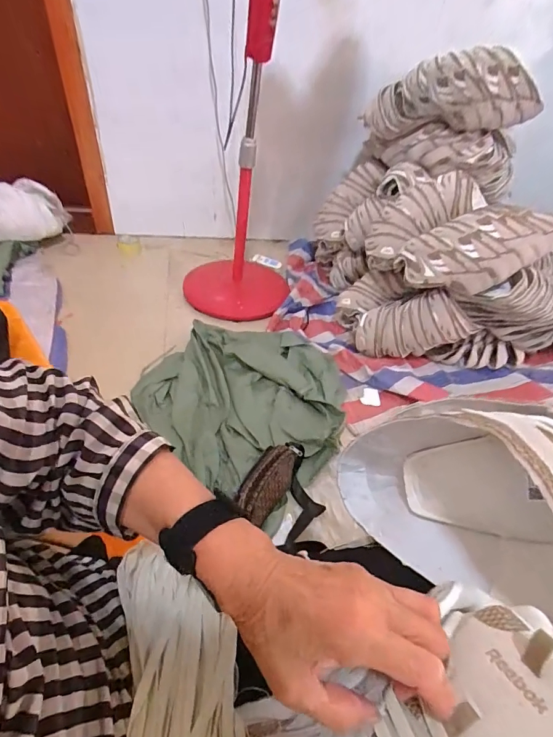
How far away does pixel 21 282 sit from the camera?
168.1cm

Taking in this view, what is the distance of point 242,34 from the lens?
121.6 centimetres

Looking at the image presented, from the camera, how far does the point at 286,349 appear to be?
1.299 metres

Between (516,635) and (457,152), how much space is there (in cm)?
163.1

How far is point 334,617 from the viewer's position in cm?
19.0

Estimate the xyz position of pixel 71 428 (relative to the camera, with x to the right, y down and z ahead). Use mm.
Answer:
(-149, 47, 274)

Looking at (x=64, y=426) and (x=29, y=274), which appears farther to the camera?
(x=29, y=274)

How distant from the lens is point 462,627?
0.226 metres

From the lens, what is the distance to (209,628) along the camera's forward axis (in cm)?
28.9

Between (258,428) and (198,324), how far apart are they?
0.482m

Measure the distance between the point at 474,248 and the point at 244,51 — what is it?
0.813m

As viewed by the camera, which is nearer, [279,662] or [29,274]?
[279,662]

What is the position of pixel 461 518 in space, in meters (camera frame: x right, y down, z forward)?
(0.167, 0.142, 0.348)

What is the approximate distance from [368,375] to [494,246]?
1.568ft

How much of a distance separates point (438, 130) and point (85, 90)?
1398 mm

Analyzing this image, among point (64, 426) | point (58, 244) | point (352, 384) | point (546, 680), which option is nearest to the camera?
point (546, 680)

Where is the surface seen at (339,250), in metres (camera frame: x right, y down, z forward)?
(0.236, -0.429, 1.691)

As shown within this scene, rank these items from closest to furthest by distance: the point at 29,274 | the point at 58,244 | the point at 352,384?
1. the point at 352,384
2. the point at 29,274
3. the point at 58,244

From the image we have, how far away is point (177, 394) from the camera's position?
1162 millimetres

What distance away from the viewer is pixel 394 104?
151.6 cm

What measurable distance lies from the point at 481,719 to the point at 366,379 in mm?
1144

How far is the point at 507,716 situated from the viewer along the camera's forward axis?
176mm

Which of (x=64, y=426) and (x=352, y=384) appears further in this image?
(x=352, y=384)
